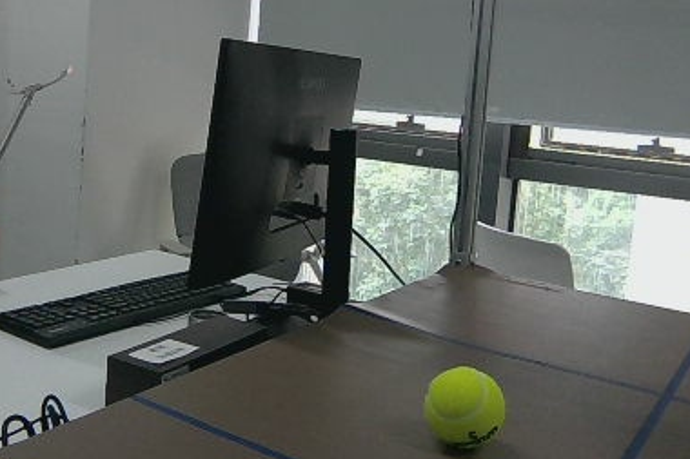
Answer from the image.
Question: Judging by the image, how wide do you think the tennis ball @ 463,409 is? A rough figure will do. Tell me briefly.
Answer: In reality, the tennis ball @ 463,409 is 7 cm wide.

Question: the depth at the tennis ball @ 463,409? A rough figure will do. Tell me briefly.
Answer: Measured from the camera, the tennis ball @ 463,409 is 71 cm away.

